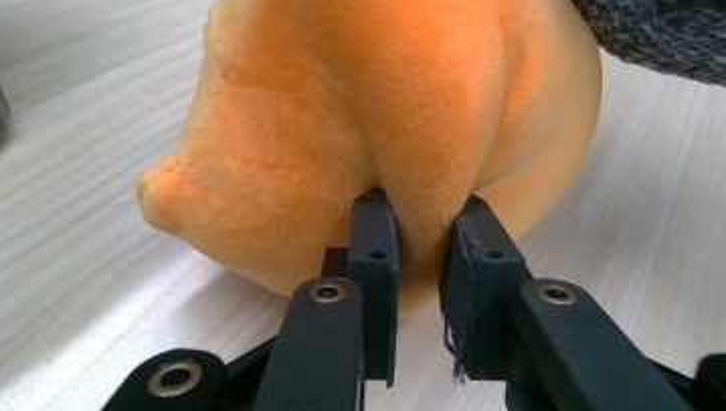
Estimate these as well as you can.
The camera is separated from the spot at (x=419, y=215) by 0.093 meters.
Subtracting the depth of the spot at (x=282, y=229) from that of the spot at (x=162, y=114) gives 0.097 meters.
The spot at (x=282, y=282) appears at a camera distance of 0.121 meters.
